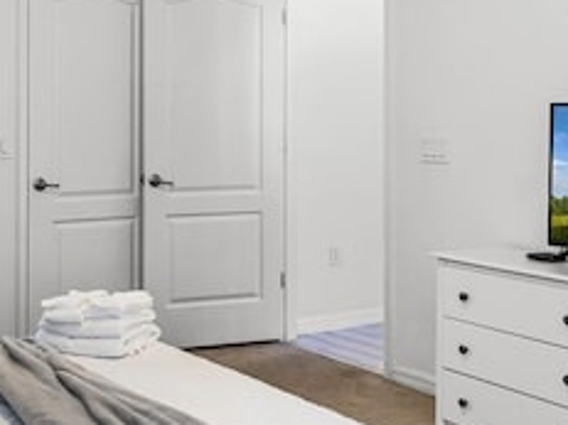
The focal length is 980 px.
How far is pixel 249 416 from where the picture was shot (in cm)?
239

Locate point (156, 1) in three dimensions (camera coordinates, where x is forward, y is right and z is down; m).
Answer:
(4.88, -0.65, -1.08)

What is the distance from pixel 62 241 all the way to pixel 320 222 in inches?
66.7

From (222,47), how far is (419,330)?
174cm

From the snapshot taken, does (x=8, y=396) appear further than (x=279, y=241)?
No

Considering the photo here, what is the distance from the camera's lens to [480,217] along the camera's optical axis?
429 centimetres

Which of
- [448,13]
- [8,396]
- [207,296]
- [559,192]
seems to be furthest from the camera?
[207,296]

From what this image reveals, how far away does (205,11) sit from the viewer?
5.05 m

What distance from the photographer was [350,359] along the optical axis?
519 centimetres

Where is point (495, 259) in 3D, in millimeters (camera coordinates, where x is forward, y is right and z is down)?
(3794, 764, 162)

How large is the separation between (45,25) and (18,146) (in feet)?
2.02

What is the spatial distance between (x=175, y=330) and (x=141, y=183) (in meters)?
0.78

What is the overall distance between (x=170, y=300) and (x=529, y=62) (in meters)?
2.14

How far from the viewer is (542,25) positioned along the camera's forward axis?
13.1ft

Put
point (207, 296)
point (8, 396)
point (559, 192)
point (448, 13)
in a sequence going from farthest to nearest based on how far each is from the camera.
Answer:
point (207, 296) → point (448, 13) → point (559, 192) → point (8, 396)

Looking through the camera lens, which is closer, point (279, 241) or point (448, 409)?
point (448, 409)

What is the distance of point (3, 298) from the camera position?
15.2 ft

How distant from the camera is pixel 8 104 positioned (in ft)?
15.0

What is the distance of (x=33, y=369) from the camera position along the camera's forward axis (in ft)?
8.41

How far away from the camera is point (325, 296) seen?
5933 mm

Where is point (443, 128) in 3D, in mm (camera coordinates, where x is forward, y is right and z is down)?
(4431, 690, -376)

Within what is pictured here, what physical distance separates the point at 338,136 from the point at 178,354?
3140 mm

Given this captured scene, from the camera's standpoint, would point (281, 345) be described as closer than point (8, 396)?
No
